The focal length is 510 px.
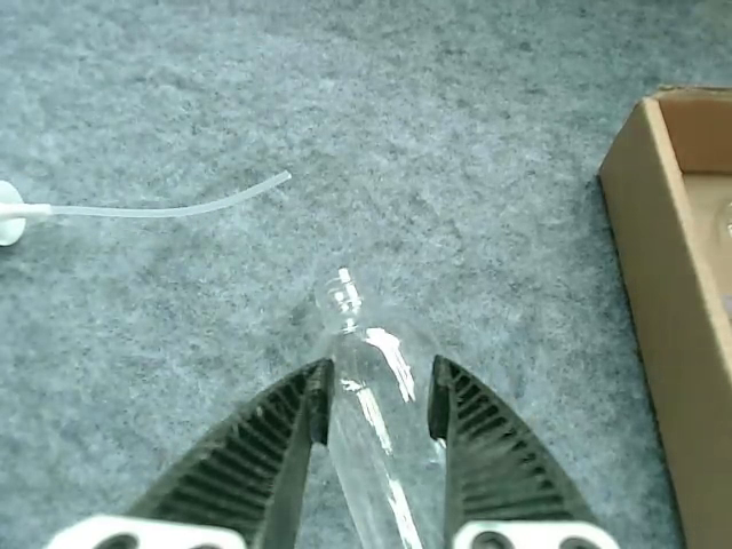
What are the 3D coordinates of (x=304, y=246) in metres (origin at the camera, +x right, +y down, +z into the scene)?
(-0.028, -0.011, 0.194)

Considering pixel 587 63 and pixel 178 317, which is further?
pixel 587 63

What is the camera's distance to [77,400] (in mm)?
167

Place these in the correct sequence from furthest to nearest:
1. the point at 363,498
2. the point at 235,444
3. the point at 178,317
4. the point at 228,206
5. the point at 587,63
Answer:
the point at 587,63, the point at 228,206, the point at 178,317, the point at 363,498, the point at 235,444

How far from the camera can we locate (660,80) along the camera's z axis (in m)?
0.24

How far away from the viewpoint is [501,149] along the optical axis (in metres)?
0.22

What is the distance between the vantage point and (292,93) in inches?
8.91

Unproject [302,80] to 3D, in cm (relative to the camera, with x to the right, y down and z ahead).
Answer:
(-3.4, -8.6, 23.0)

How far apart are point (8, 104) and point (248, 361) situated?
0.16m

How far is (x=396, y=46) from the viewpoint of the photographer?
24.1 cm

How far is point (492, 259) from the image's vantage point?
0.638ft

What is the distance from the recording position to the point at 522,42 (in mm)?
245

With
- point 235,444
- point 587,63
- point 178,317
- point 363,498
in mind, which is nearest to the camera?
point 235,444

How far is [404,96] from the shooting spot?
0.23 m

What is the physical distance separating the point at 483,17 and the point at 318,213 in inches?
5.31

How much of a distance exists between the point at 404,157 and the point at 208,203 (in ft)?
0.26

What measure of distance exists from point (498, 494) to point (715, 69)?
250 mm

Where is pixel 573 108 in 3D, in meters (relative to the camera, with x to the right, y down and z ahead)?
(0.086, -0.074, 0.228)

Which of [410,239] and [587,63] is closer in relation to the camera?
[410,239]

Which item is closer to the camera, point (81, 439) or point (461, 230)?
point (81, 439)

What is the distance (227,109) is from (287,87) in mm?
28

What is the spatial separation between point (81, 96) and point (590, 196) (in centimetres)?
21.7

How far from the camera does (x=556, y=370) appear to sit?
17.7cm
